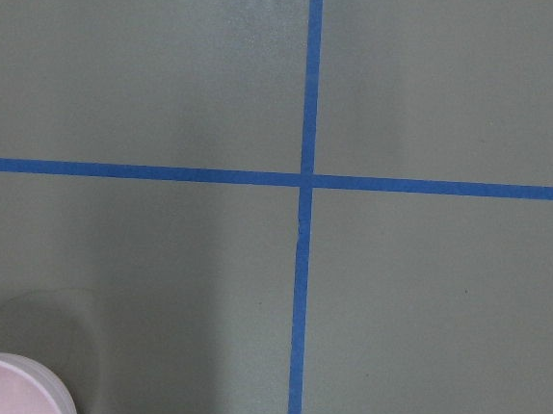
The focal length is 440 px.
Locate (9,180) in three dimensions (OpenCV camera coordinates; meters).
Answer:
(-0.200, -0.020, 0.330)

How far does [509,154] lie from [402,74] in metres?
0.102

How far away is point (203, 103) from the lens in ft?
1.094

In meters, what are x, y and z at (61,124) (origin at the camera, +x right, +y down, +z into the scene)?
(-0.161, -0.062, 0.330)

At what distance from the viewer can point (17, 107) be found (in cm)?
32.9

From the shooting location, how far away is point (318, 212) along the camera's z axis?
337 mm

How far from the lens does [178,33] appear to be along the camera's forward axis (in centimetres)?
33.2

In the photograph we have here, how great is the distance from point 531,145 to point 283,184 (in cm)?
19.2

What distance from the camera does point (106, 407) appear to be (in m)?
0.335

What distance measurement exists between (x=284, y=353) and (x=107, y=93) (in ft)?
0.778

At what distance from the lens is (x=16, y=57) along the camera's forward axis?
328mm

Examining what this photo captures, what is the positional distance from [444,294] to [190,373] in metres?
0.202

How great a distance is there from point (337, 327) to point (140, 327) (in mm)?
149

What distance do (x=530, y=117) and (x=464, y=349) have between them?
184 mm

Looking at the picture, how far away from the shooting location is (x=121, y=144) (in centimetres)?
33.2

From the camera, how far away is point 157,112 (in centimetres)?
33.2

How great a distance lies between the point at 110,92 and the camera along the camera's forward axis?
0.331 m

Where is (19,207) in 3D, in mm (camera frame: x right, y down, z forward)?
(-192, 0, 330)
